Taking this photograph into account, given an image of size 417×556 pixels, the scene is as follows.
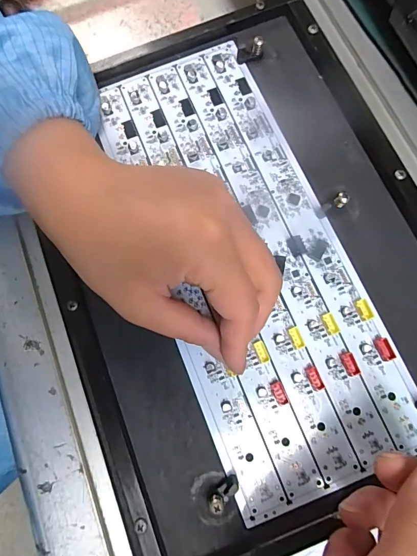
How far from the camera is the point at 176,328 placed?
0.648 ft

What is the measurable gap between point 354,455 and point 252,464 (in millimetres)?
57

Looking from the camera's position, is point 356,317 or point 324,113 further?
point 324,113

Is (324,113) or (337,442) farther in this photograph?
(324,113)

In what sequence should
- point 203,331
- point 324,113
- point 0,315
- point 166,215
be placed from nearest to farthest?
point 166,215
point 203,331
point 0,315
point 324,113

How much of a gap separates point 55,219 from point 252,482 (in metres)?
0.176

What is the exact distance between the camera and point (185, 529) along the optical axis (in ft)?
0.678

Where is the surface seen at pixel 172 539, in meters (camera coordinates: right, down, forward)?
(-0.020, 0.141, 0.206)

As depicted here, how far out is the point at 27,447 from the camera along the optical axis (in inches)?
8.19

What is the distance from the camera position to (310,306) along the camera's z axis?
230 millimetres

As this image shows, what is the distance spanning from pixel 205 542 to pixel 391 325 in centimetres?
16.1

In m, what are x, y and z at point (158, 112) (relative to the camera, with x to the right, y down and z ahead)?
(-0.037, -0.120, 0.262)

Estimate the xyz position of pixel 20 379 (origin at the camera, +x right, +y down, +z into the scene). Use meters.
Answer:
(-0.110, 0.059, 0.215)

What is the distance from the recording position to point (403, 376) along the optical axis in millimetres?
221

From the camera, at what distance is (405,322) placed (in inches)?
8.88

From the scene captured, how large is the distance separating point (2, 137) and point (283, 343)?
18.8cm

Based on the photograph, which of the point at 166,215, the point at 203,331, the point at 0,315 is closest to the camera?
the point at 166,215

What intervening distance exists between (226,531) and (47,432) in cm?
11.2

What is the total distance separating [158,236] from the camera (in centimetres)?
16.4

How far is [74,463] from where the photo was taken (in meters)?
0.206

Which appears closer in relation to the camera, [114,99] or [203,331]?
[203,331]

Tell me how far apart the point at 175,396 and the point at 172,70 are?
0.752 feet

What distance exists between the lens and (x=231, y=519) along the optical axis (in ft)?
0.680
